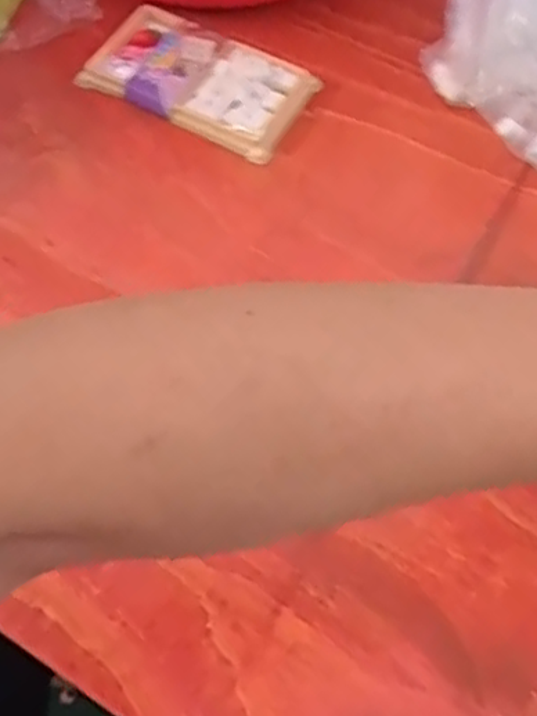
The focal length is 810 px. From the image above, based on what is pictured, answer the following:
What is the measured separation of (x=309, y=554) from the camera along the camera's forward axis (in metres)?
0.390

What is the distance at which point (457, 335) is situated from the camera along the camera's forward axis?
0.625 feet

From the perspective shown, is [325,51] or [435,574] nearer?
[435,574]

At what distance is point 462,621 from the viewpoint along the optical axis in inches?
15.07

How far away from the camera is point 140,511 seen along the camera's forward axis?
0.186m

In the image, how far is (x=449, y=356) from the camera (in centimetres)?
18.9

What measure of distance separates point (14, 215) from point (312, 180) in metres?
0.175

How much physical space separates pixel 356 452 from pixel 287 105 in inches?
14.05

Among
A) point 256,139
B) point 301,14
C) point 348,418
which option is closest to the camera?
point 348,418

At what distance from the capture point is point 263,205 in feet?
1.557

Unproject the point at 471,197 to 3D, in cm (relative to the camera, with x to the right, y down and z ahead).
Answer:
(12.3, -9.7, 47.8)

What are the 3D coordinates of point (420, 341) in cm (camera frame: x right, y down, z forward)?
(3.6, -0.4, 18.9)

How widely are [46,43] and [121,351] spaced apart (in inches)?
16.08

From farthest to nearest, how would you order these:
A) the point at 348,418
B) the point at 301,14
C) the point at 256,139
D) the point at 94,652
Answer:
1. the point at 301,14
2. the point at 256,139
3. the point at 94,652
4. the point at 348,418

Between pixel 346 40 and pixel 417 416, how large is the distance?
40.9cm

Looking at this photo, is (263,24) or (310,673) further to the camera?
(263,24)

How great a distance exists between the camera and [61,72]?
0.508 meters

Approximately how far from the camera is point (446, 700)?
14.53 inches

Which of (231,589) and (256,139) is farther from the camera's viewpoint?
(256,139)

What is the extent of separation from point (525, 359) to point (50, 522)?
0.379ft

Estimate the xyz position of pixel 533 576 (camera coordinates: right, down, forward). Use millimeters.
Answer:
(125, 102, 389)

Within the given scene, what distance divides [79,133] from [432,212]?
0.220m

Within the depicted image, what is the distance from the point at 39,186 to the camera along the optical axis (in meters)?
0.473
